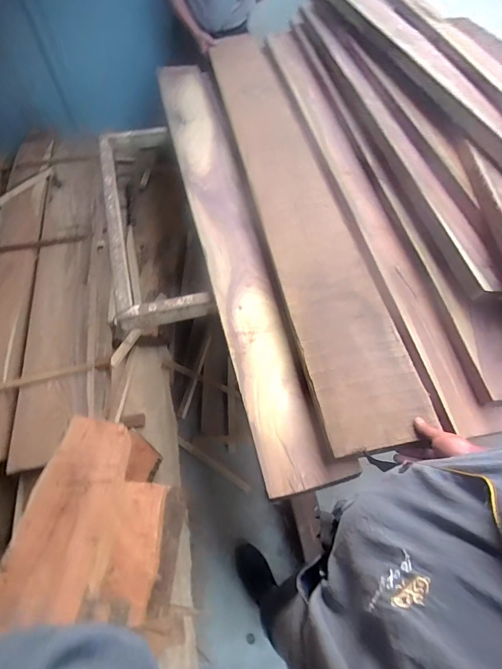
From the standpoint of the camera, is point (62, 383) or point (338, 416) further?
point (62, 383)

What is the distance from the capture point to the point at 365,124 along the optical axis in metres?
1.234

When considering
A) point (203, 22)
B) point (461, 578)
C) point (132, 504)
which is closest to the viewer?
point (461, 578)

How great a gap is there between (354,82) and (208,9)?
968 mm

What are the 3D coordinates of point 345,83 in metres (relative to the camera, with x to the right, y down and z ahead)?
(0.351, -0.932, 1.368)

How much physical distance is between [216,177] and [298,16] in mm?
1047

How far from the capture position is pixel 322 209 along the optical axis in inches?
43.97

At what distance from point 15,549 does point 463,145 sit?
1.539 metres

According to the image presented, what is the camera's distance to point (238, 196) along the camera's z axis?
1284mm

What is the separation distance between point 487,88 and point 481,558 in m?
1.637

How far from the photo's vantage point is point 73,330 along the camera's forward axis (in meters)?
1.450

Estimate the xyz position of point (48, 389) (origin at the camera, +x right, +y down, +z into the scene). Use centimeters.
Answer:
(-67.8, 18.3, 123.4)

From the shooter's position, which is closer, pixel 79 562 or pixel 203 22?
pixel 79 562

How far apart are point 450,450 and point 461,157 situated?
893 millimetres

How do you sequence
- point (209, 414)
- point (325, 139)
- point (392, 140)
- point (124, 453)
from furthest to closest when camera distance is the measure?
point (209, 414), point (325, 139), point (392, 140), point (124, 453)

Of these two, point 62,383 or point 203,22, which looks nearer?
point 62,383

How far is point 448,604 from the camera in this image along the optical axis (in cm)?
22.8

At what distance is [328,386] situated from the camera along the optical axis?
31.14 inches

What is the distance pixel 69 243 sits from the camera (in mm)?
1683

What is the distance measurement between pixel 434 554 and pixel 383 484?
154mm

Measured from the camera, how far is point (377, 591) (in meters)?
0.278

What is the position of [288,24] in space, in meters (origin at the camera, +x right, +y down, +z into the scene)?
(0.179, -1.495, 1.776)

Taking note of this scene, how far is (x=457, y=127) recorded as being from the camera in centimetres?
111.5
